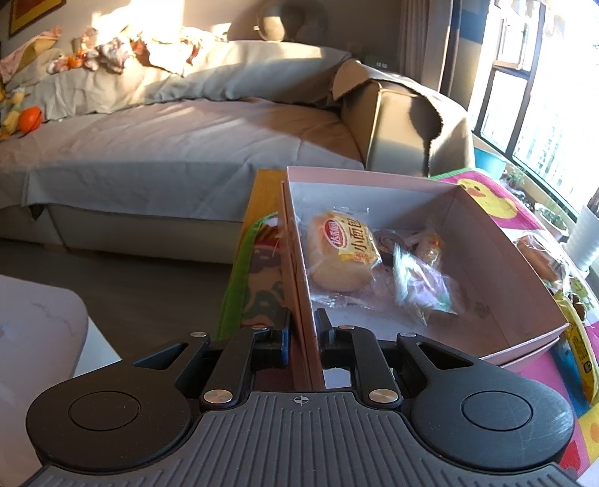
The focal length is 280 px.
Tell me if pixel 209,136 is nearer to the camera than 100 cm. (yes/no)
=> yes
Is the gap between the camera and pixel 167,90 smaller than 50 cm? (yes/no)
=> no
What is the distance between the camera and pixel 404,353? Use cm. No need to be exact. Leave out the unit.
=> 8
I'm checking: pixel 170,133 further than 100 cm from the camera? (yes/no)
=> no
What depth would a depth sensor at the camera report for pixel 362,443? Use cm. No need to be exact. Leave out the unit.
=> 4
